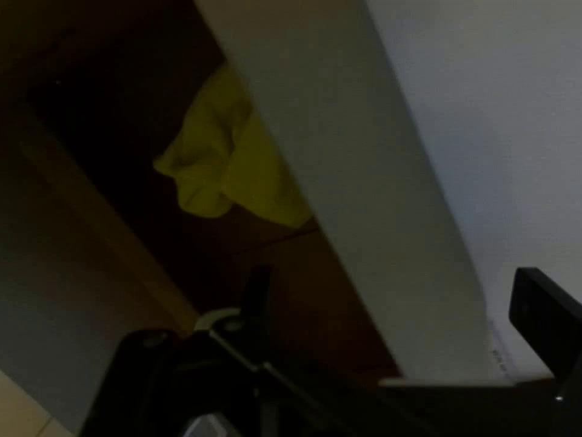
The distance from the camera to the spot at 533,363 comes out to 58.5 centimetres.
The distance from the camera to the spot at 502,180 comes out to 45.0 centimetres.
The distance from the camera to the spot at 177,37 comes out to 44.3 centimetres.
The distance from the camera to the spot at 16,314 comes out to 43.5 centimetres.
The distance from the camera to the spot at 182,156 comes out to 46.7 centimetres.
